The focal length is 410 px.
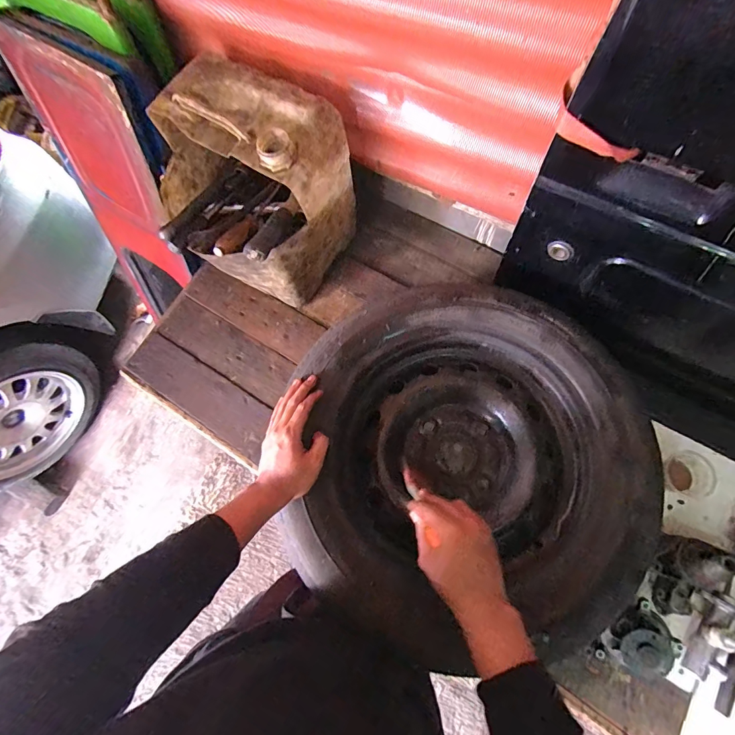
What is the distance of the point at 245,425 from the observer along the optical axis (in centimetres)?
76.7

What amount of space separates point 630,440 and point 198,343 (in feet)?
2.53

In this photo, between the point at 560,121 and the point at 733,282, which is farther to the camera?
the point at 733,282

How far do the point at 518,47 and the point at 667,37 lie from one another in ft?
0.58

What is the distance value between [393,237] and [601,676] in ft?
2.75

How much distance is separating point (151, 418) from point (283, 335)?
3.265ft

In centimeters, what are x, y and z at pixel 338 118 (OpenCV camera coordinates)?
(-4.4, -38.0, 62.6)

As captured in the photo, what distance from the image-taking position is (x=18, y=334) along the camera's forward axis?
3.868 feet

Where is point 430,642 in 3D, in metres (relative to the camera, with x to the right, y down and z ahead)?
(0.073, 0.315, 0.470)

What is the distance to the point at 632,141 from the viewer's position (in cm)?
41.9

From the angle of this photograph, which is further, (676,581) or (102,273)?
(102,273)

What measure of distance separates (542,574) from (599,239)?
44.4 centimetres

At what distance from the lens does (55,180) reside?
114.6cm

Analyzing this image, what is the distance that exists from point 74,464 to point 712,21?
6.190 feet

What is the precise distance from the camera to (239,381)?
793mm

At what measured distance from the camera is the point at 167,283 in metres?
1.24

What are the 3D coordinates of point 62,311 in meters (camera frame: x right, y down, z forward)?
(-0.967, -0.177, 1.298)

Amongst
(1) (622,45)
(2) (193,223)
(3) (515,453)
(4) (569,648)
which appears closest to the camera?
(1) (622,45)

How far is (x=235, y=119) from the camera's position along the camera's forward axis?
650mm

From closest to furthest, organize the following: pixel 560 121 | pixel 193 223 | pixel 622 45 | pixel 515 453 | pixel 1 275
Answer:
1. pixel 622 45
2. pixel 560 121
3. pixel 515 453
4. pixel 193 223
5. pixel 1 275

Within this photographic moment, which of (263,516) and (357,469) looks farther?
(357,469)

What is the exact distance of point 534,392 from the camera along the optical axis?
2.053 feet

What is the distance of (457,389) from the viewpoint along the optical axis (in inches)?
25.66
